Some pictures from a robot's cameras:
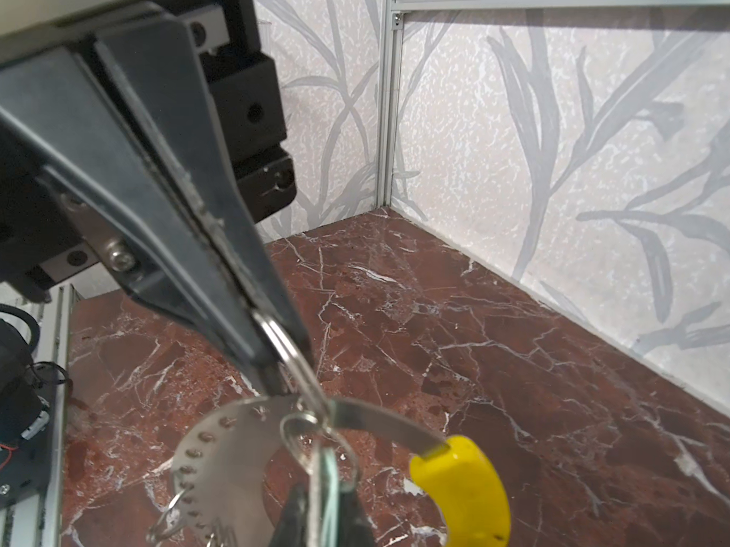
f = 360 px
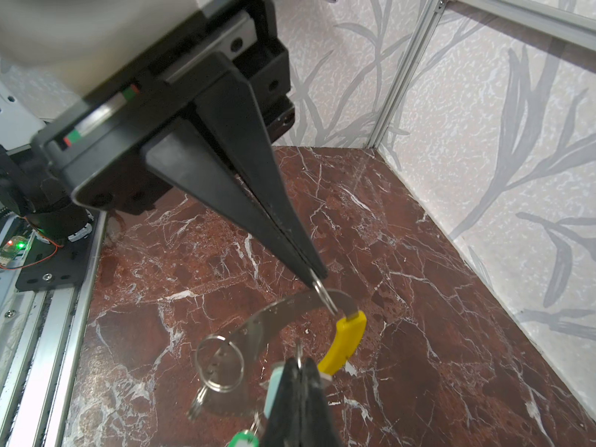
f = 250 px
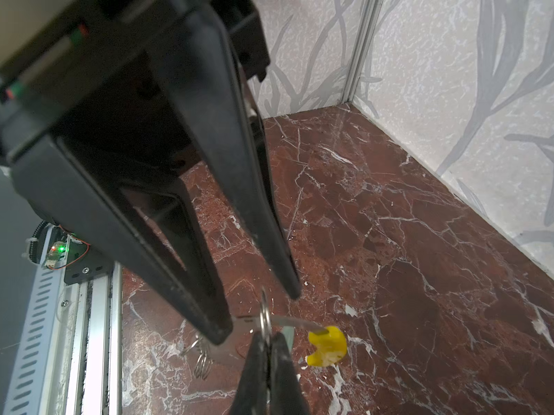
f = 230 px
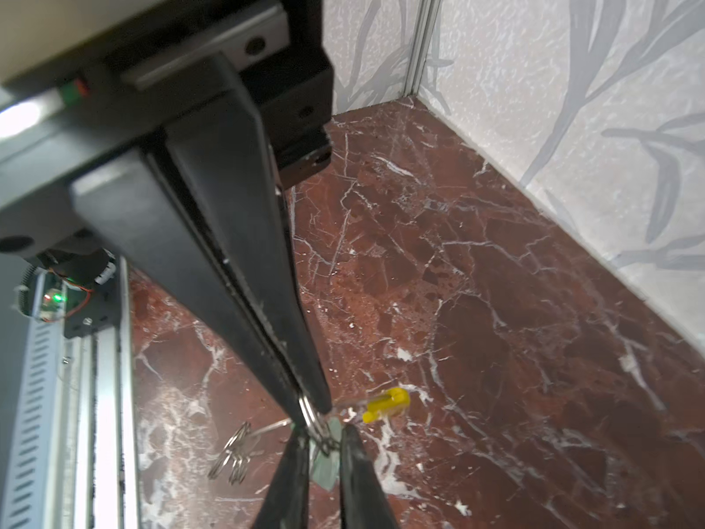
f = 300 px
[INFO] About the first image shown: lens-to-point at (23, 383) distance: 37.2 cm
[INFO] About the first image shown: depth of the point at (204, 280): 6.0 cm
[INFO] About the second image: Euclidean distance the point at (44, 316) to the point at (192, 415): 23.3 cm
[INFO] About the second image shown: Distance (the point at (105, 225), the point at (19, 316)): 15.5 cm
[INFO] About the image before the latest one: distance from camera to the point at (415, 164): 61.8 cm
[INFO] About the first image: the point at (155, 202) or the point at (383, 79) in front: the point at (155, 202)
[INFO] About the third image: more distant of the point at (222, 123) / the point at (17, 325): the point at (17, 325)
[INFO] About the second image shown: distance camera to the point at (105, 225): 42.4 cm
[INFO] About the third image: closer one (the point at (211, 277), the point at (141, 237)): the point at (141, 237)
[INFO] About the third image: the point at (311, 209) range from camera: 50.1 cm
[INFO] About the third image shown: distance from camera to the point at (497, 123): 49.4 cm
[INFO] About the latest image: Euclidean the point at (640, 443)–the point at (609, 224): 31.2 cm
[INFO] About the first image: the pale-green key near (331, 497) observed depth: 7.6 cm
